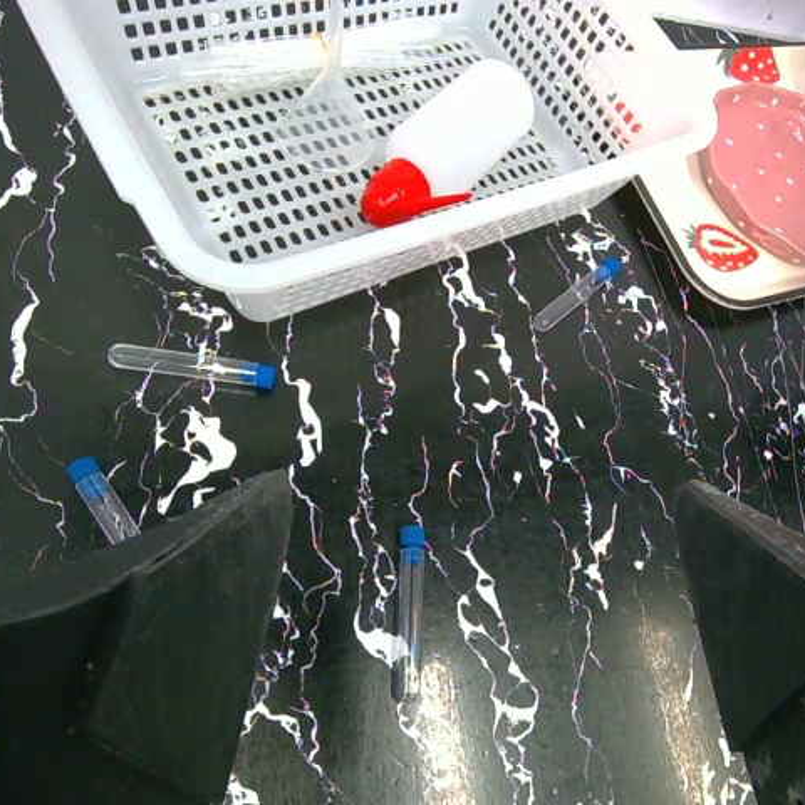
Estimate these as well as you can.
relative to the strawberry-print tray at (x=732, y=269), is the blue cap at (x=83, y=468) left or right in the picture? left
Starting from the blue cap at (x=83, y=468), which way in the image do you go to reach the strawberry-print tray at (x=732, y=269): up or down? up
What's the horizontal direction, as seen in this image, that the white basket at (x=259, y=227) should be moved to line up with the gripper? right
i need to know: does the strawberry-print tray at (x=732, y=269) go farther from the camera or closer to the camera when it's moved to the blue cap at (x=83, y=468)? closer
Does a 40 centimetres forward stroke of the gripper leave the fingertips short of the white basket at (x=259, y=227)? no
